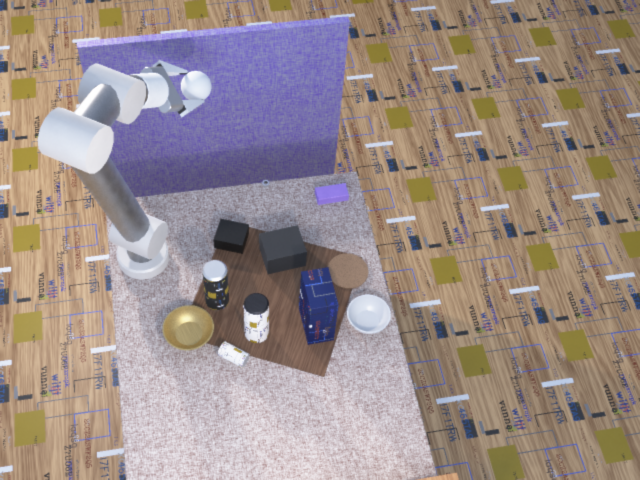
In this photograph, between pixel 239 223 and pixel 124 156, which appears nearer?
pixel 239 223

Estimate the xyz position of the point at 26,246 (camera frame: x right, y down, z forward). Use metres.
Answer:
(-1.007, 0.022, 3.190)

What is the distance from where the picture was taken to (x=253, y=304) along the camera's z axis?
1941 millimetres

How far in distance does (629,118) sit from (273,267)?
2104mm

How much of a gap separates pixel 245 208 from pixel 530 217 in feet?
4.807

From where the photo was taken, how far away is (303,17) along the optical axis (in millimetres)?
3891

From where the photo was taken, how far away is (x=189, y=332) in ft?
6.702

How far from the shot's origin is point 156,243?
2.053 metres

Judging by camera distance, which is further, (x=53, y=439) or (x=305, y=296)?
(x=53, y=439)

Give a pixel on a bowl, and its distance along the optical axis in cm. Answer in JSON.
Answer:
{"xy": [368, 314], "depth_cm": 209.4}

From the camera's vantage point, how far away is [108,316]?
3.055 metres

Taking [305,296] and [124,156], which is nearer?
[305,296]

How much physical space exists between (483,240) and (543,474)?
861 mm

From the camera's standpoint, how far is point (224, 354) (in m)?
1.993

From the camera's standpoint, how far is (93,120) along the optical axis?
163.5 centimetres

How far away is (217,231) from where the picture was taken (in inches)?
84.93

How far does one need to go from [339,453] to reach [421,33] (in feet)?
7.820

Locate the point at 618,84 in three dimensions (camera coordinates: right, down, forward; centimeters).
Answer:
(120.9, -63.0, 376.5)
